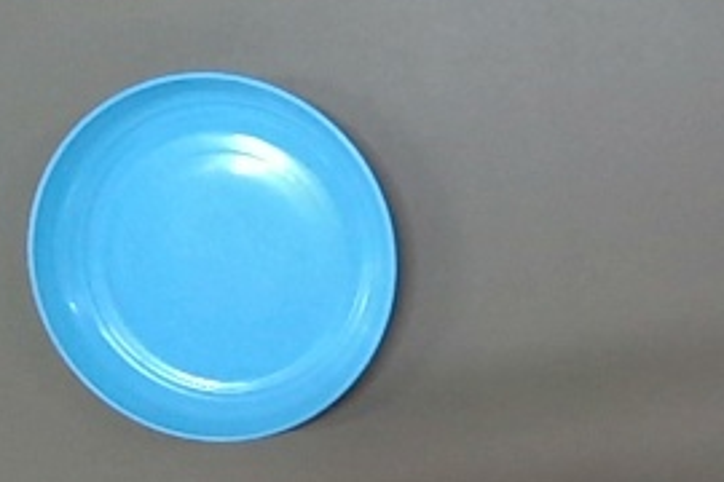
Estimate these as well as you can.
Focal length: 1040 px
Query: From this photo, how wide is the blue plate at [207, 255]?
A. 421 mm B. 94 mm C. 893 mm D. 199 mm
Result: D. 199 mm
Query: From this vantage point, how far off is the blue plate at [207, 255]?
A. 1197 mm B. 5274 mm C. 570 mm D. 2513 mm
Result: C. 570 mm
